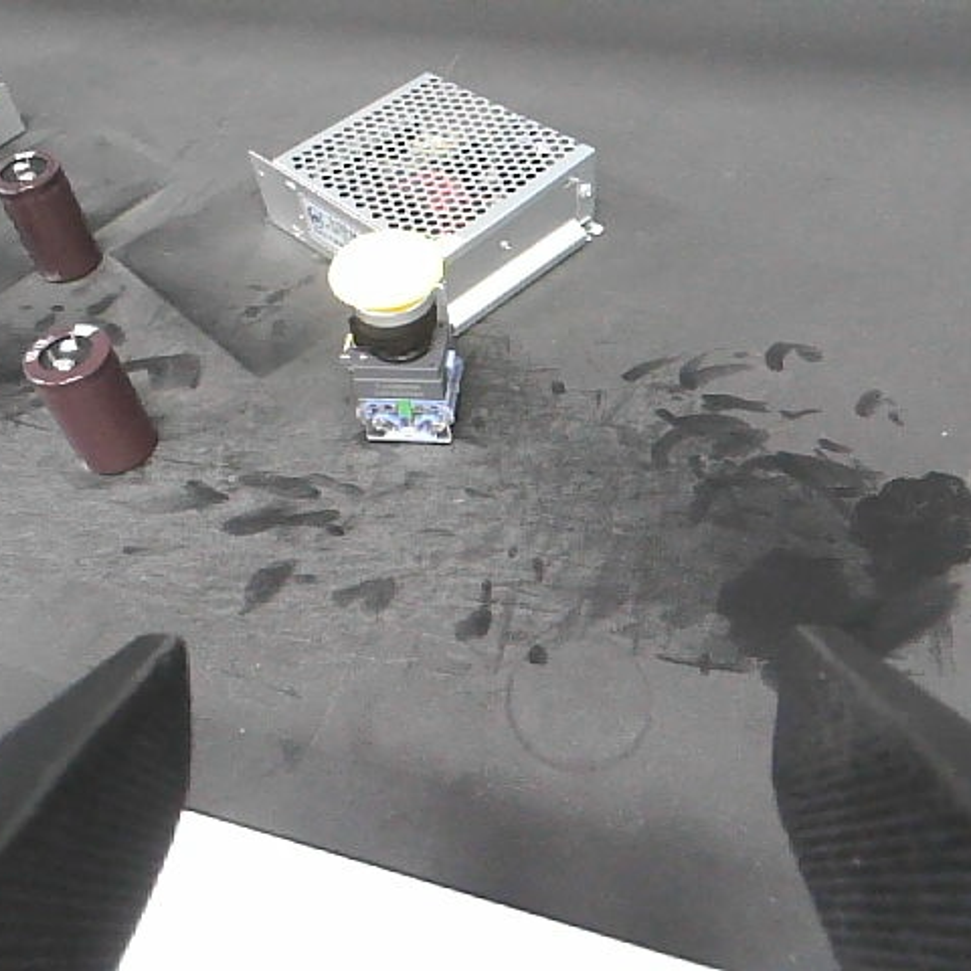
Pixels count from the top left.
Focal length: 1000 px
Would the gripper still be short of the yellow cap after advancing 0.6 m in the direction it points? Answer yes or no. no
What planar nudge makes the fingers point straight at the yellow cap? It needs 0.031 m left and 0.008 m up.
